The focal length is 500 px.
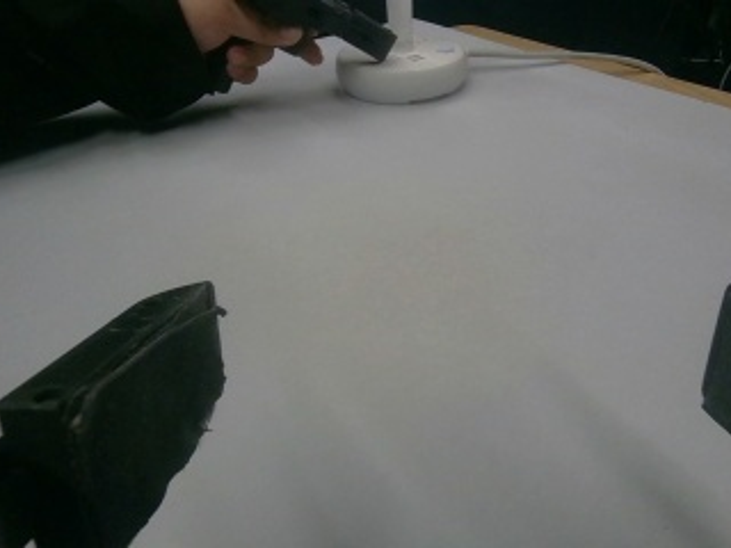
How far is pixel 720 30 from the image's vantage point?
140.8 cm

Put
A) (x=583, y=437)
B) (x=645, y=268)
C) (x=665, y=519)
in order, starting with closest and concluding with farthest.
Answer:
(x=665, y=519)
(x=583, y=437)
(x=645, y=268)

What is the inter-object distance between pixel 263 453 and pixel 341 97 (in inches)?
13.47

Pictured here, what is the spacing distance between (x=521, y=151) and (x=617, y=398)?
0.683 feet

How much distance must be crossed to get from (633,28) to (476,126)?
4.434 ft

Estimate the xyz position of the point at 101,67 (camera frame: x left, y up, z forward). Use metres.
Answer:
(0.185, 0.146, 0.366)

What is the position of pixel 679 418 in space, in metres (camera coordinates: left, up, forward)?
(-0.113, -0.052, 0.168)

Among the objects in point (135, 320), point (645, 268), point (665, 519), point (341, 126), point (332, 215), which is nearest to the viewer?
point (135, 320)

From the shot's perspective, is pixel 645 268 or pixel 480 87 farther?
pixel 480 87

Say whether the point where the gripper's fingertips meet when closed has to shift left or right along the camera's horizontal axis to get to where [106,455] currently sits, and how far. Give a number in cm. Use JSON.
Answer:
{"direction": "left", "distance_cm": 5.0}

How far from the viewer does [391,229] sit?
0.277 meters

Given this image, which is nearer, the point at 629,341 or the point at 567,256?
the point at 629,341

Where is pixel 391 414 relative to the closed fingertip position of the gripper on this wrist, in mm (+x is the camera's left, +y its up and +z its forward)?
(9, -45, 72)

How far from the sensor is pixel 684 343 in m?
0.194

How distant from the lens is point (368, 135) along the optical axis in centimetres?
37.4

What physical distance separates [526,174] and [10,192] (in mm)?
338

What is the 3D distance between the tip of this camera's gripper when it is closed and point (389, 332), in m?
0.107

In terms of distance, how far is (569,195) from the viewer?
0.952 ft

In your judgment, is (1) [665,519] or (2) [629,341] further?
(2) [629,341]

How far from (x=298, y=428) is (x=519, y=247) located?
145mm

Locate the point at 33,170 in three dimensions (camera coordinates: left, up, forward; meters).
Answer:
(0.233, 0.074, 0.371)

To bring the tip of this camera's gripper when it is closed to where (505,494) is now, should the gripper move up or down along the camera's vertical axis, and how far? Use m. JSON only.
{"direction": "down", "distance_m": 0.064}

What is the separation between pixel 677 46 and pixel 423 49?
1427mm

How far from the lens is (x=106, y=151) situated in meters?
0.385

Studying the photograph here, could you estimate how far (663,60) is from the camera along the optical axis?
1.446 meters

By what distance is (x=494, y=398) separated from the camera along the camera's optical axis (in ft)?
0.604

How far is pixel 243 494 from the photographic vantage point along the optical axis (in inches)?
6.51
